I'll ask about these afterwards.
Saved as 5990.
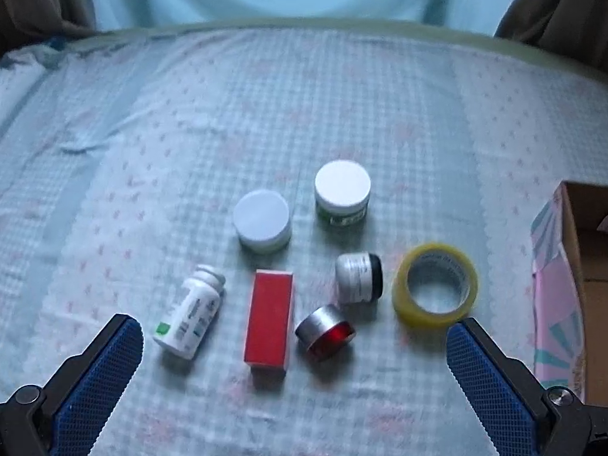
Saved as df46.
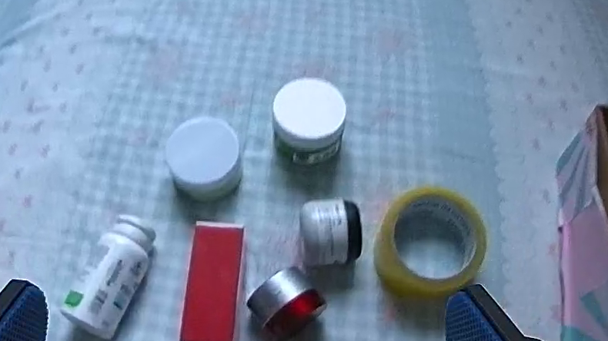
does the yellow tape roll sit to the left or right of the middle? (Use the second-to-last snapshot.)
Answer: Right
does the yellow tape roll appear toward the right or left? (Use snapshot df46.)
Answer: Right
